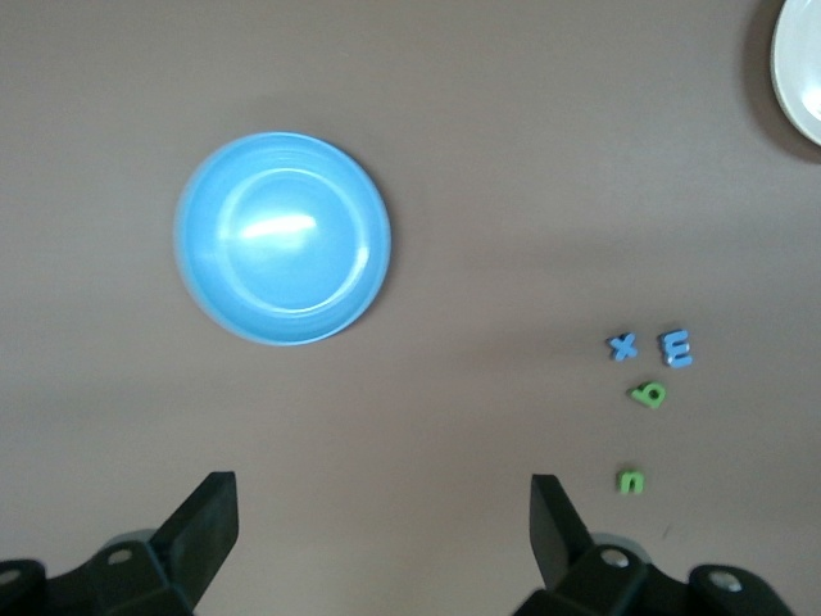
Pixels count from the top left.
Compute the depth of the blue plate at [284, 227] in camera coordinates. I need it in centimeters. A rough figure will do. 48
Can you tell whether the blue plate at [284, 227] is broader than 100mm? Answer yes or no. yes
